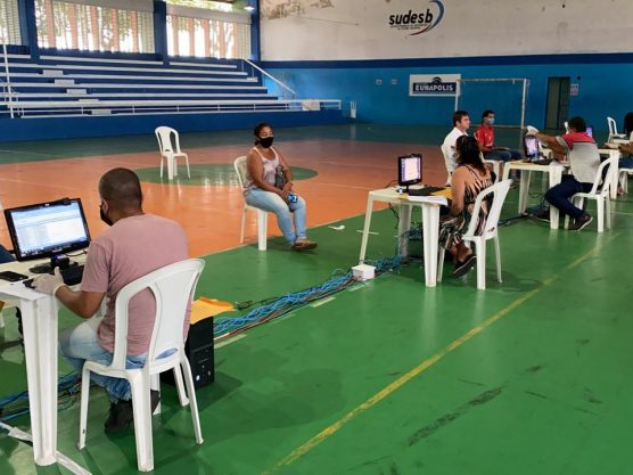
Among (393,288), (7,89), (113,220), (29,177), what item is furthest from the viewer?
(7,89)

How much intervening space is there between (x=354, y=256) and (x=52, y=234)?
338cm

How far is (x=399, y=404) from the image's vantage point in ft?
11.4

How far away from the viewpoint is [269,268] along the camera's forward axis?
20.0 feet

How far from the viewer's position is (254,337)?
14.5 ft

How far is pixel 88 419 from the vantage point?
132 inches

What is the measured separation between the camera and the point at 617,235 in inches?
293

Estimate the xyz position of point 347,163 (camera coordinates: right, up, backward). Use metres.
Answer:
(0.69, 1.62, -14.24)

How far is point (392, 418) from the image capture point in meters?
3.34

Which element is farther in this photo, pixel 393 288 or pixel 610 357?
pixel 393 288

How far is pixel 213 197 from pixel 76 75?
15.5 metres

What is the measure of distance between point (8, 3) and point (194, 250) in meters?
19.9

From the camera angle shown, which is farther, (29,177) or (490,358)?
(29,177)

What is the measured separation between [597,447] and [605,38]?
2264 cm

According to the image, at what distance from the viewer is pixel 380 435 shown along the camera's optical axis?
317cm

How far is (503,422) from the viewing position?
3.30m

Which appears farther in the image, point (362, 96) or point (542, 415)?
point (362, 96)

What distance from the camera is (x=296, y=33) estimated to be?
3035 cm

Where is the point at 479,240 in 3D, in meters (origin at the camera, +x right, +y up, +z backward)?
(1.37, -0.03, -5.39)

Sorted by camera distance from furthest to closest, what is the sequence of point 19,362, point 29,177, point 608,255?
point 29,177 → point 608,255 → point 19,362

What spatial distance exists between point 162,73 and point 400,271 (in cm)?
2255

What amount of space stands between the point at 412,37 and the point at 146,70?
35.8 feet

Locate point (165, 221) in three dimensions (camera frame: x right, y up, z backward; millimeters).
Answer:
(-668, 71, -2913)
